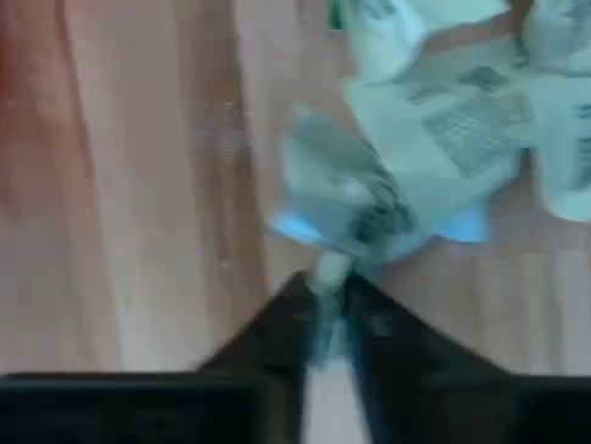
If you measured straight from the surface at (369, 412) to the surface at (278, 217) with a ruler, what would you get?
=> About 4.8 cm
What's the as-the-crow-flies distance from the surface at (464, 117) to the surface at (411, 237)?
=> About 2.9 cm
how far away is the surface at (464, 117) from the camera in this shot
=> About 8.7 cm
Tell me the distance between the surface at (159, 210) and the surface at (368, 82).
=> About 5.9 cm
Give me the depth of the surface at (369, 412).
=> About 8.2 cm
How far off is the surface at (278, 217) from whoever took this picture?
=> About 9.9 cm
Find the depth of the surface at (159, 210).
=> About 9.9 cm
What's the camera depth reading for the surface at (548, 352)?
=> About 10.2 cm
